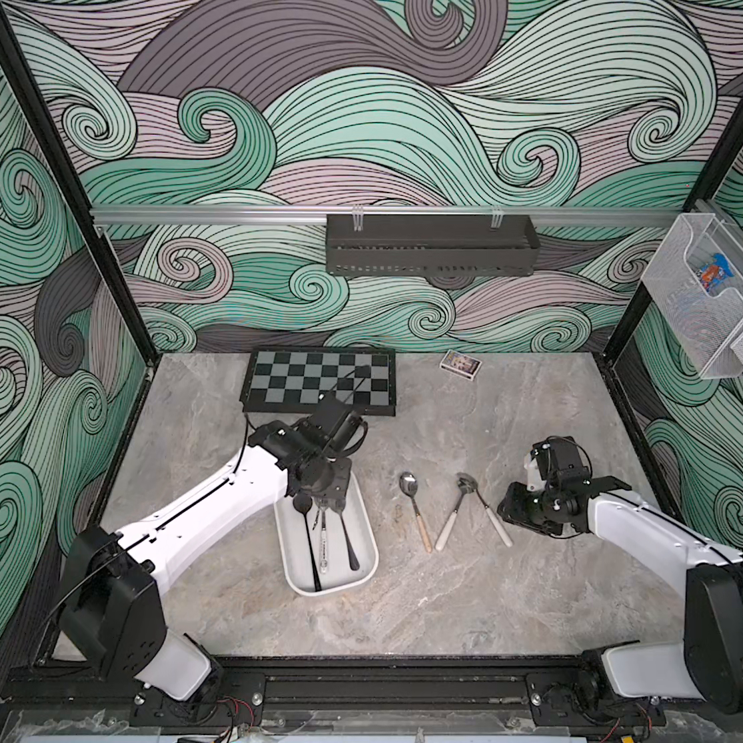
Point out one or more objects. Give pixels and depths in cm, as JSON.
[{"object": "blue red item in bin", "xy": [713, 275], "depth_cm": 84.8}, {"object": "small card box", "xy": [466, 366], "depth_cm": 119.9}, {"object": "aluminium back rail", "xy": [388, 211], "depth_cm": 95.9}]
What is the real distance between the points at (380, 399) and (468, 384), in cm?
23.1
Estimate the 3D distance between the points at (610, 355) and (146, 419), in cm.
115.8
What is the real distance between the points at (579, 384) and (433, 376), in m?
0.357
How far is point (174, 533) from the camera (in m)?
0.463
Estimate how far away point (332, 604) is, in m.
0.845
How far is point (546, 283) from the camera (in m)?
1.117
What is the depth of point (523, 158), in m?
0.908
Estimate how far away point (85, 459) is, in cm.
99.6
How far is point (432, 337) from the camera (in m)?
1.247
